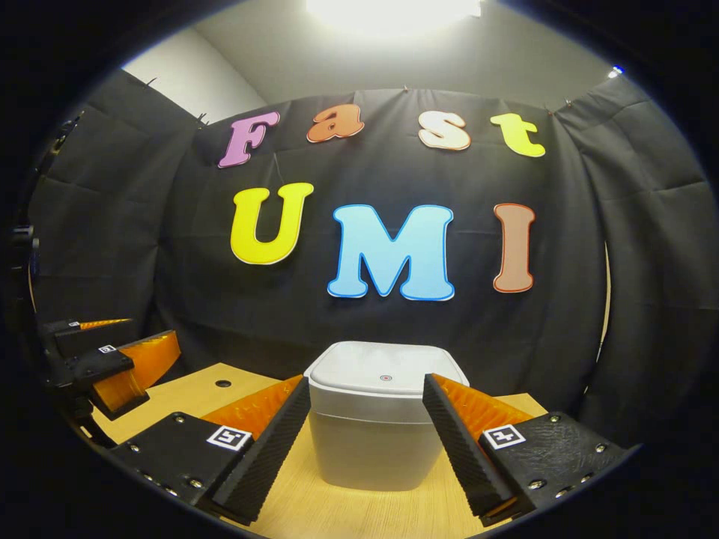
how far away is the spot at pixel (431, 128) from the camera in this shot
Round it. 66 centimetres
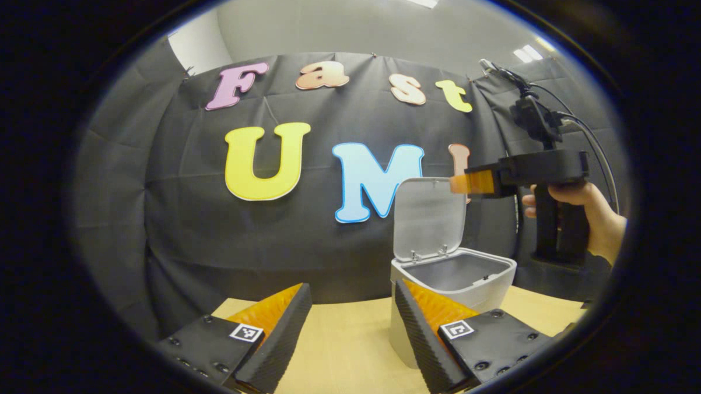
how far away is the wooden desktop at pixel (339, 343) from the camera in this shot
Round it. 38 centimetres
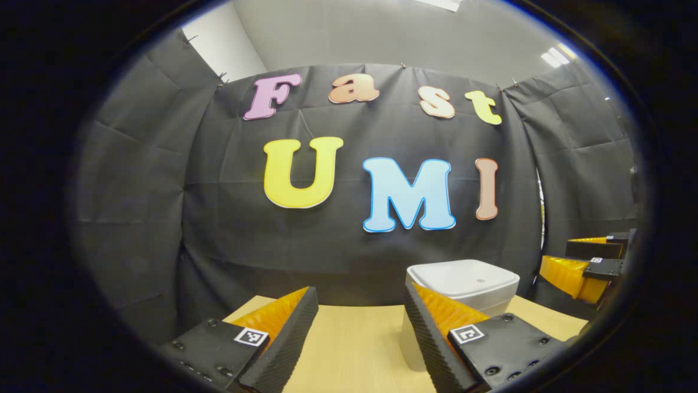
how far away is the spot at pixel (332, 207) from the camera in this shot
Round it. 76 centimetres
